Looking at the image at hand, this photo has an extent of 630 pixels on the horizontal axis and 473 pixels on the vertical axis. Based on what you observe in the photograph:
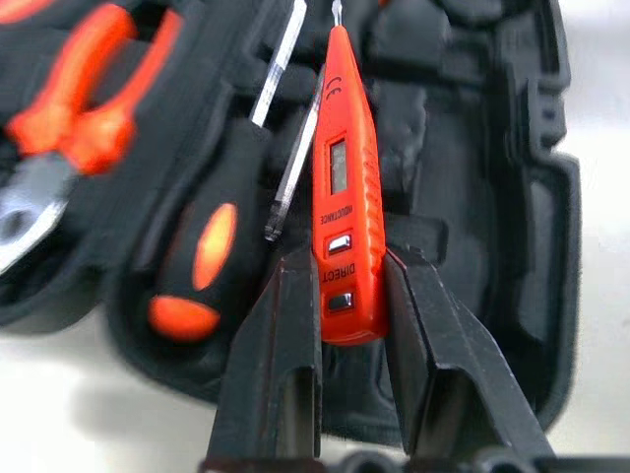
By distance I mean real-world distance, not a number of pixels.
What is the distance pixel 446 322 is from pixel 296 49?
0.158 metres

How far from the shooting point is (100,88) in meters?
0.166

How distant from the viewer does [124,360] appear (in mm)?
106

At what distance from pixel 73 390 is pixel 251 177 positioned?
0.321 ft

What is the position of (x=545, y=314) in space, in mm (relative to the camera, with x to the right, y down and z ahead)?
(70, 23, 116)

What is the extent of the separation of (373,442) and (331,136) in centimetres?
8.4

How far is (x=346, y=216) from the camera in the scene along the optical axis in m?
0.092

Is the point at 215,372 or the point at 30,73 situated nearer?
the point at 215,372

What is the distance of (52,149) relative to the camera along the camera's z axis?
0.147 metres

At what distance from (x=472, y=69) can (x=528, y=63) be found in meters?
0.023

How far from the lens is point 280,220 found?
14.2 centimetres

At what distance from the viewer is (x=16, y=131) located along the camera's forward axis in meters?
0.149

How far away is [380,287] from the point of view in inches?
3.19

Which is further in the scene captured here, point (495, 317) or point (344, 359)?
point (495, 317)

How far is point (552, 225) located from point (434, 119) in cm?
7.1

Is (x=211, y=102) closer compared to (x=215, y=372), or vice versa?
(x=215, y=372)

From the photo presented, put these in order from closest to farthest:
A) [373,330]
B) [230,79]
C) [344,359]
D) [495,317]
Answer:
[373,330]
[344,359]
[495,317]
[230,79]

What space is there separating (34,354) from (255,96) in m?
0.131

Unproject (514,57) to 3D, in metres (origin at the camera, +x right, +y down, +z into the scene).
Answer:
(0.086, -0.078, 0.166)

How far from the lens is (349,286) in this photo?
81 mm

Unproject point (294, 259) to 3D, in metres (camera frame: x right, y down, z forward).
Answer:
(-0.005, 0.005, 0.085)

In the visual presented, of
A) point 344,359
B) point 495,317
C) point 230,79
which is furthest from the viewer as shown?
point 230,79

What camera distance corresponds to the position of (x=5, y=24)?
0.552 ft
